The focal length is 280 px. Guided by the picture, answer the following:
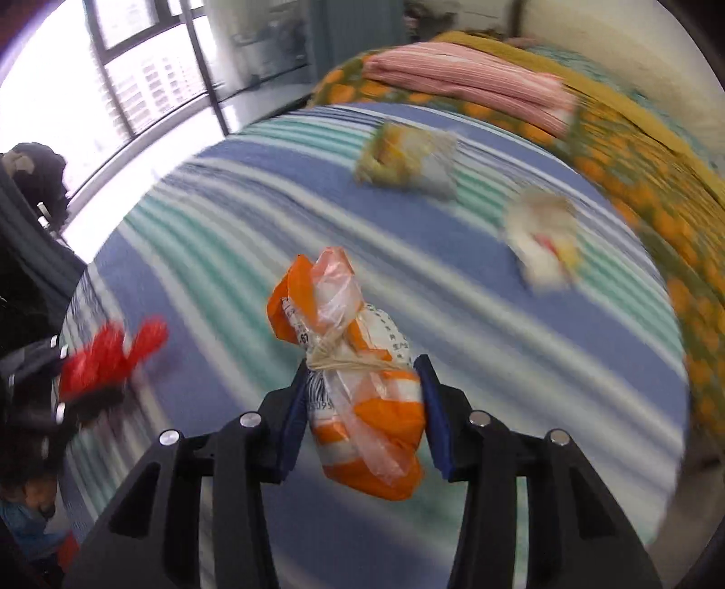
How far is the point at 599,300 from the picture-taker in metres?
0.162

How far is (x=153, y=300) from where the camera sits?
18.7 cm

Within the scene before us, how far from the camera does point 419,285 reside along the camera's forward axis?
0.584 ft

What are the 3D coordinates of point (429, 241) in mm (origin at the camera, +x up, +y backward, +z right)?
(43, -197, 49)

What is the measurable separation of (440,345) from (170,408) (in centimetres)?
17.8

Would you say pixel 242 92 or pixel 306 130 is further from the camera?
pixel 242 92

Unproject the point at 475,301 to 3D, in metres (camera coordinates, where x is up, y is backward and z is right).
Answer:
(-0.001, -0.169, 0.073)

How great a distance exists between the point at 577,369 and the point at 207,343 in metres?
0.247

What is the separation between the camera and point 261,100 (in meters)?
1.471

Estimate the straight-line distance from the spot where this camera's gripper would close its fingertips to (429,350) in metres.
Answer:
0.046

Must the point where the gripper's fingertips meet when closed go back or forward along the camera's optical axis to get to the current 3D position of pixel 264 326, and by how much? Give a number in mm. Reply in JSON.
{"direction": "forward", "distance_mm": 41}

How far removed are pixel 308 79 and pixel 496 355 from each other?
210.9 centimetres

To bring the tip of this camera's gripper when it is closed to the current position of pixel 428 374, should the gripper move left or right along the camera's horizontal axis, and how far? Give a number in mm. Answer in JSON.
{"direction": "right", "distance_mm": 24}

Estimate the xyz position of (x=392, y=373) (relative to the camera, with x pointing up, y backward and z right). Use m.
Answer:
(-0.026, -0.097, 0.011)

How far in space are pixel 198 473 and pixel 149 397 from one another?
0.132m

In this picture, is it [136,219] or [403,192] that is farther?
[136,219]

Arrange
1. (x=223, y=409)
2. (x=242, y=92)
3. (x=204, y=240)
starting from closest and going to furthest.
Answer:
(x=223, y=409)
(x=204, y=240)
(x=242, y=92)

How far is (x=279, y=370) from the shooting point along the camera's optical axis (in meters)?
0.154

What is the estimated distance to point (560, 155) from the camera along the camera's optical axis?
0.268 metres

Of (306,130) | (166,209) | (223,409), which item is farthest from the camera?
(306,130)

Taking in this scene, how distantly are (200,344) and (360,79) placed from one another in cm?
48.7

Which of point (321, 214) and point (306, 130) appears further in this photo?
point (306, 130)

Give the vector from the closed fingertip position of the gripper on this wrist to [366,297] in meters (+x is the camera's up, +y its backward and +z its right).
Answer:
(0.038, -0.047, 0.002)

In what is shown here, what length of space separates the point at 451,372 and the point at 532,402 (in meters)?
0.055

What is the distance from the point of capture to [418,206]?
0.217m

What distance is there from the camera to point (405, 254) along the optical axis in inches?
7.53

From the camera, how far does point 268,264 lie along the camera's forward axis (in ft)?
0.640
